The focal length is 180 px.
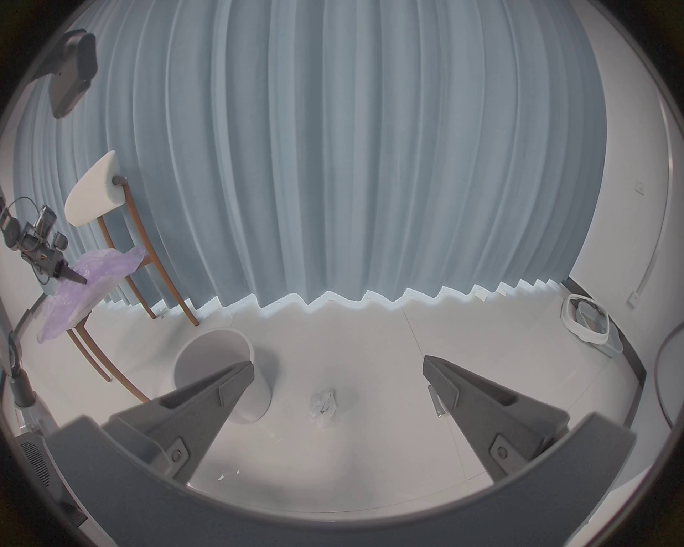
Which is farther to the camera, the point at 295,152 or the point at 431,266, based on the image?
the point at 431,266

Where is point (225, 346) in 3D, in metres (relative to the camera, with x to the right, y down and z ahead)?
(-0.349, 0.215, 0.481)

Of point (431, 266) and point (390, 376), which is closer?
point (390, 376)

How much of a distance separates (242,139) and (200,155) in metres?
0.169

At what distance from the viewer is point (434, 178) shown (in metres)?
0.542

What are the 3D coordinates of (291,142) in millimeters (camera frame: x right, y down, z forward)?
(-143, -381, 454)

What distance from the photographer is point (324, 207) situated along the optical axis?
62.4cm

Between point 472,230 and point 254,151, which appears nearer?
point 254,151

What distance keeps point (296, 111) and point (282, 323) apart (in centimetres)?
72.6

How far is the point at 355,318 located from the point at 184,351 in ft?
1.908

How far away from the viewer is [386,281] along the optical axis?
75.6cm

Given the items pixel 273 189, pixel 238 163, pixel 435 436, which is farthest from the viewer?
pixel 273 189

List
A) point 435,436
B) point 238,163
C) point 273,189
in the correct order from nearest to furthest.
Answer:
point 435,436 < point 238,163 < point 273,189

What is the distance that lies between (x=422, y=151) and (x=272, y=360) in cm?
83.4

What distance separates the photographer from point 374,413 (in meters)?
0.435

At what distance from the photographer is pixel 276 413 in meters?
0.439

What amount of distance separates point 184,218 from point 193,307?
1.479 ft

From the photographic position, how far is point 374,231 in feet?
2.141

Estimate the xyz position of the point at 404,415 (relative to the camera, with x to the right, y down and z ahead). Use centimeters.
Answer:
(17.5, 38.8, 42.1)

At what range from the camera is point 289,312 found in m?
0.757

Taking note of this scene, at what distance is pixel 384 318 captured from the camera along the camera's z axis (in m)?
0.708

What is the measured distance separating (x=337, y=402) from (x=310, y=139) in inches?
30.45

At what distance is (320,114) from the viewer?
452 millimetres
